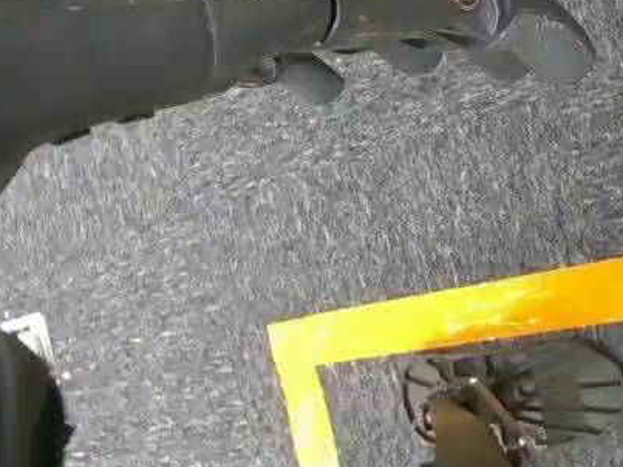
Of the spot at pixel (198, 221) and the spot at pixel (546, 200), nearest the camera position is the spot at pixel (546, 200).
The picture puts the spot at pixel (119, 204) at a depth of 84.2 cm.
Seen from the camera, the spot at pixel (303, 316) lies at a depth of 71.6 cm.
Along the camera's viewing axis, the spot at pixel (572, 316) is 54.7 cm out.
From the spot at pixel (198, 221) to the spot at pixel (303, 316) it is 16.6 cm.
